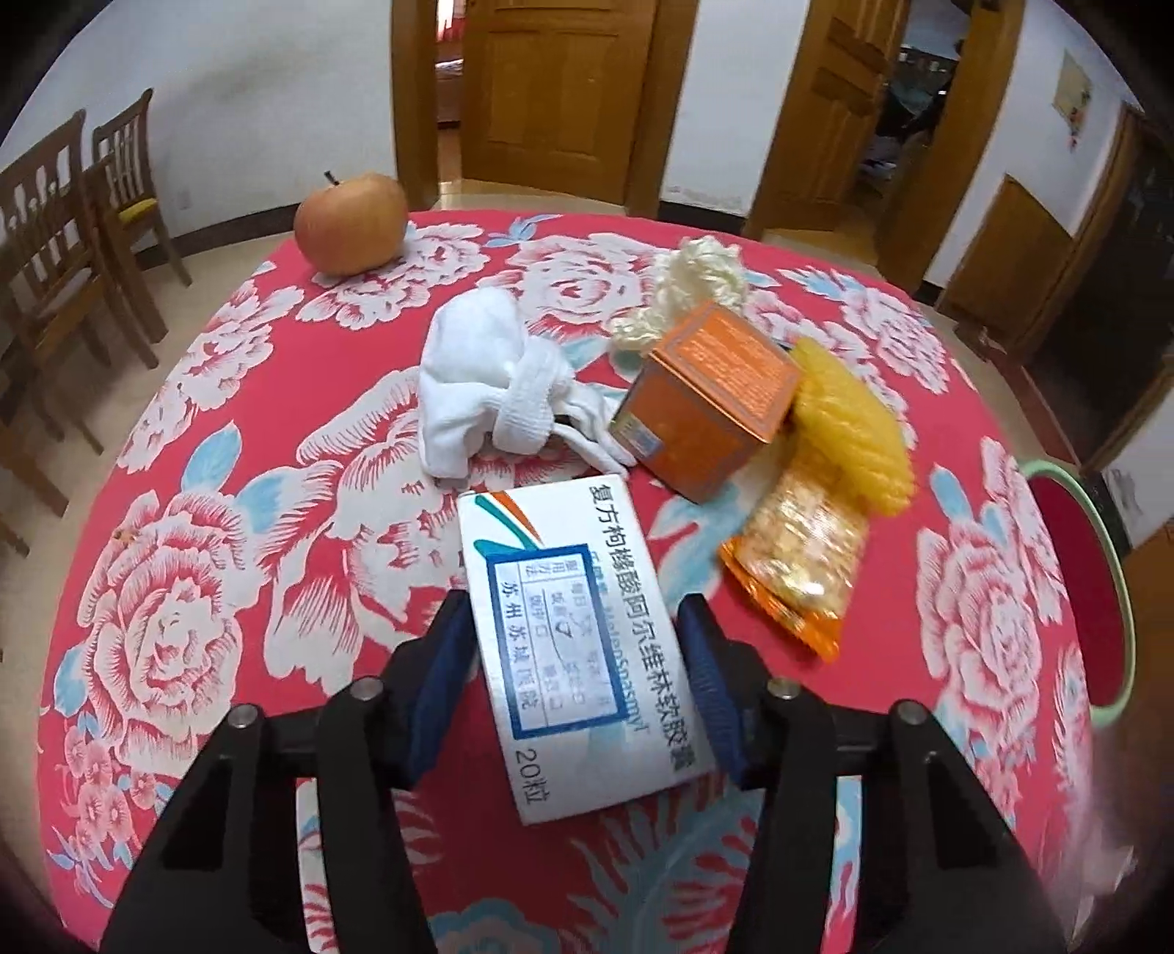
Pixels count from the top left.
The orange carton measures 0.044 m across.
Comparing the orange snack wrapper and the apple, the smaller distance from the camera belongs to the orange snack wrapper.
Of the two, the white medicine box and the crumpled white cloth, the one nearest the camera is the white medicine box.
